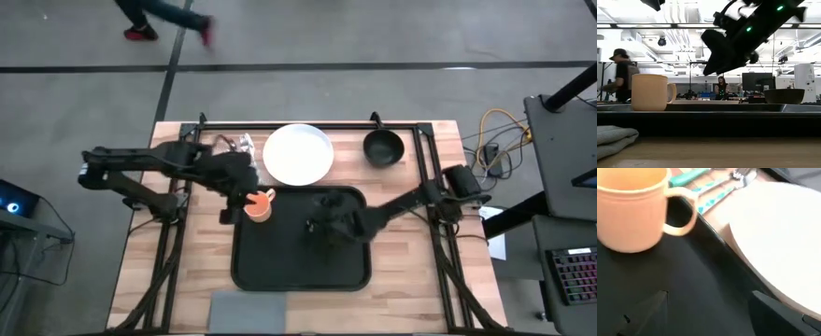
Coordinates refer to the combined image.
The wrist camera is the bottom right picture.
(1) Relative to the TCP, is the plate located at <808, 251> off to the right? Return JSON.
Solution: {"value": true}
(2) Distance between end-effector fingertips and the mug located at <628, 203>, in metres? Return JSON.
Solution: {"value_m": 0.119}
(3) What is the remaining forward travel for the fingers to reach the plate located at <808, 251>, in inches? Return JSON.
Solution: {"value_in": 7.5}
